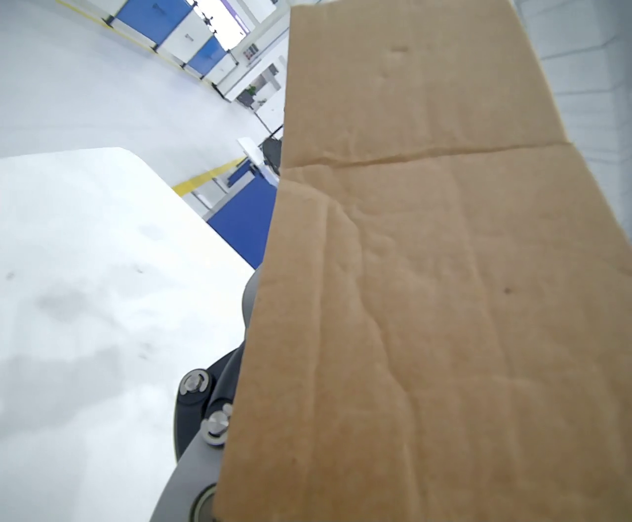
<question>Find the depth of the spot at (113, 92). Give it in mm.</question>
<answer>2082 mm</answer>
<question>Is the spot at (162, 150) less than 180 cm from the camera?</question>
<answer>no</answer>
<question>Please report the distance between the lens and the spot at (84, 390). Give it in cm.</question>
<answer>22.9 cm</answer>
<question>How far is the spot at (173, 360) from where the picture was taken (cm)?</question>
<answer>33.7 cm</answer>
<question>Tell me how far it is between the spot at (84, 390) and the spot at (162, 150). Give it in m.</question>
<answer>2.698 m</answer>
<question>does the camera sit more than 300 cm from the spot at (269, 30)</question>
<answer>yes</answer>
